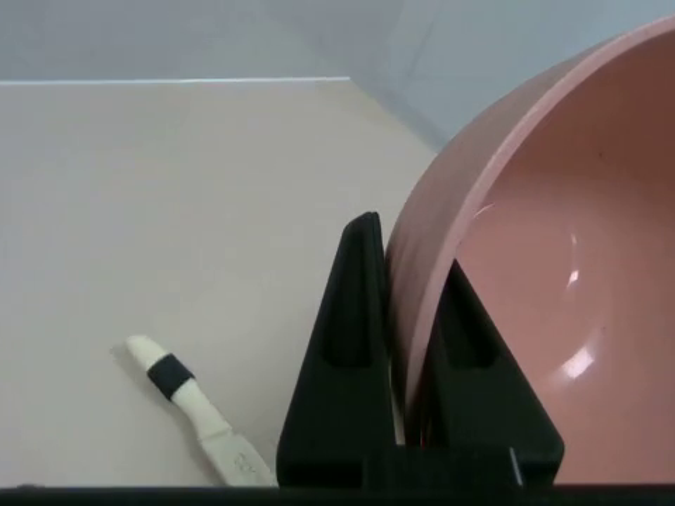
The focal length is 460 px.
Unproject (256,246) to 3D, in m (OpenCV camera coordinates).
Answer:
(-0.077, -0.005, 0.448)

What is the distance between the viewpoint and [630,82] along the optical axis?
109mm

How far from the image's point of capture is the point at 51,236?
372 millimetres

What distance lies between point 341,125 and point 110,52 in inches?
12.58

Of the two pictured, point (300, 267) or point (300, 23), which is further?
point (300, 23)

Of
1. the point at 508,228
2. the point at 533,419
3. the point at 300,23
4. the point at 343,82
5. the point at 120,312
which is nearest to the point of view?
the point at 533,419

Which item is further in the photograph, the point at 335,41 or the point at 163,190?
the point at 335,41

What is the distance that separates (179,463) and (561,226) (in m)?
0.257

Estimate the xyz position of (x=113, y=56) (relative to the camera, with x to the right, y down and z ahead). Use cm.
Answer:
(-24.9, -21.8, 52.6)

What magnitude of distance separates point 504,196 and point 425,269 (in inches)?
2.89

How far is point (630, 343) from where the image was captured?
0.150 m

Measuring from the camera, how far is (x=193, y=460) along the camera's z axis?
0.938ft

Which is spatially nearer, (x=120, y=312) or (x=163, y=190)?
(x=120, y=312)

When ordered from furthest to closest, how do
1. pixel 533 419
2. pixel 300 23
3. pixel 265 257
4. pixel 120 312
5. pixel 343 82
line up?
pixel 343 82 → pixel 300 23 → pixel 265 257 → pixel 120 312 → pixel 533 419

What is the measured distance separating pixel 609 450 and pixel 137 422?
264 mm

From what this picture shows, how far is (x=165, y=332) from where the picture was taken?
345 millimetres

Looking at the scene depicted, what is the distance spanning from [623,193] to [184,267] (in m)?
0.340

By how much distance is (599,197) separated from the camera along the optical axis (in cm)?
14.2

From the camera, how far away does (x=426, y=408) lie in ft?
0.239

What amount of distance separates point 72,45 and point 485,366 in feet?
1.842

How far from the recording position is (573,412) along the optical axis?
0.148 meters

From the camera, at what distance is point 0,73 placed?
0.464 meters

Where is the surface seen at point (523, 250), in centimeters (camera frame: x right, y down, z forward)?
(6.0, 0.0, 14.4)
